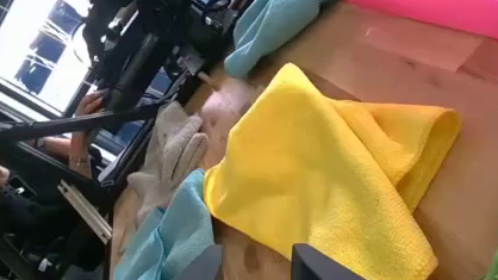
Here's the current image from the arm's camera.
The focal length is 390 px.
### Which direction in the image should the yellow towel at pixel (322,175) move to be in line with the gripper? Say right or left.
Left.

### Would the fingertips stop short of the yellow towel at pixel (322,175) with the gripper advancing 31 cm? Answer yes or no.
No.

